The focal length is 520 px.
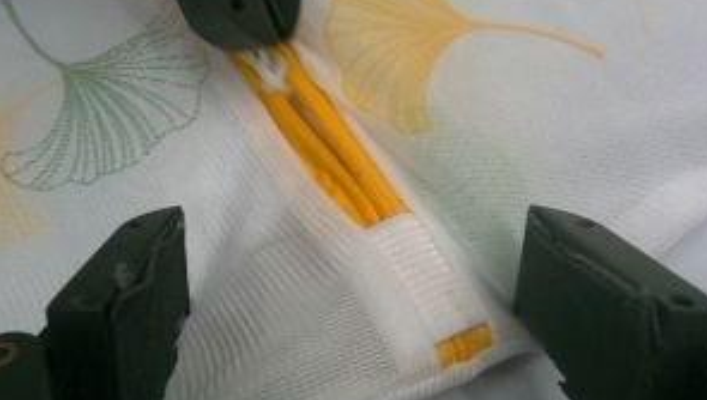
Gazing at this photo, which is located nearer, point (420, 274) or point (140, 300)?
point (140, 300)

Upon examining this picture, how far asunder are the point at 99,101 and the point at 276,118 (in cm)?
4.4

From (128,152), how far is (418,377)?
0.080 metres

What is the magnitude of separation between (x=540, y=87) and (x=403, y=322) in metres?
0.072

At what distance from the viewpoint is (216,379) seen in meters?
0.081

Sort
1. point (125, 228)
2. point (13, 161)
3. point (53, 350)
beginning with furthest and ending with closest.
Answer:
1. point (13, 161)
2. point (125, 228)
3. point (53, 350)

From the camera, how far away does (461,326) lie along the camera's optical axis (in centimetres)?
8.5

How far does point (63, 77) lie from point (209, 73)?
0.036m

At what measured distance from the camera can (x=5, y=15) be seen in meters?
0.129

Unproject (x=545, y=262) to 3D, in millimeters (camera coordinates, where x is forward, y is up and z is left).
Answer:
(82, -10, -29)

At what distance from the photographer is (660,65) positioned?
0.132 metres

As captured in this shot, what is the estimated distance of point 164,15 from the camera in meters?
0.130

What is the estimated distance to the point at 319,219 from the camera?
9.5cm

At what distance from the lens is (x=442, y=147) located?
4.61 inches

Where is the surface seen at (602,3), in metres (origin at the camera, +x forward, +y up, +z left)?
(0.139, 0.050, -0.063)

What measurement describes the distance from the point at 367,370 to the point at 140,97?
0.275 feet

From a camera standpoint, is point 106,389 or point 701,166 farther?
point 701,166

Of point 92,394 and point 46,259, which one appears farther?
point 46,259

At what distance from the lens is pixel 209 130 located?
11.8 centimetres

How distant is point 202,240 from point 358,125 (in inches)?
1.72

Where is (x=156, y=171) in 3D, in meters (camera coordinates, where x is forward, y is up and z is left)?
(0.114, 0.006, 0.045)

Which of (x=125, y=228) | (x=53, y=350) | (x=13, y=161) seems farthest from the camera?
(x=13, y=161)

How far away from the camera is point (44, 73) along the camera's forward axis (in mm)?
123
